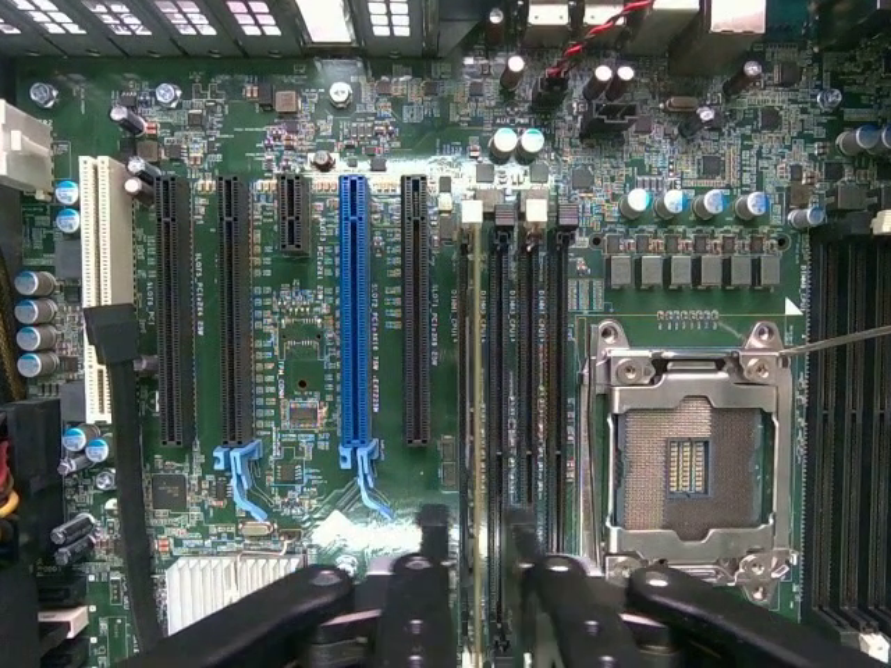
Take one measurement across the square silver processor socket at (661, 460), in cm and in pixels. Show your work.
Actual span ~ 7.2 cm
Edge pixels: (590, 460), (789, 462)
Span in pixels = sqrt((789 - 590)**2 + (462 - 460)**2) = 199 px
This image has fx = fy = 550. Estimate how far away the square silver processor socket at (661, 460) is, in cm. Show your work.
Distance from the camera = focal length * actual span / span in pixels = 550 * 7.2 / 199 = 19.9 cm
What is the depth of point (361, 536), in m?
0.192
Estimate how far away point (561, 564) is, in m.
0.107
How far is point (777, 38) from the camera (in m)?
0.189
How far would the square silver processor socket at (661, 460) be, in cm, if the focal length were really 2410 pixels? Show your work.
Distance from the camera = focal length * actual span / span in pixels = 2410 * 7.2 / 199 = 87.2 cm
